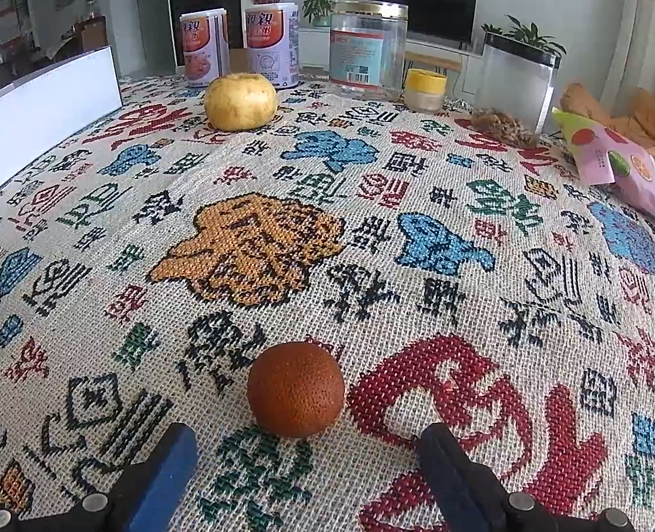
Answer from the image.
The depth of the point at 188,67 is 44 cm.
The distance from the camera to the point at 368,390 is 13 cm.
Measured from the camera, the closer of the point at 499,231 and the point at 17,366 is the point at 17,366.
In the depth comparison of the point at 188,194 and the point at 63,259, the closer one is the point at 63,259.
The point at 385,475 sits 10 cm from the camera.
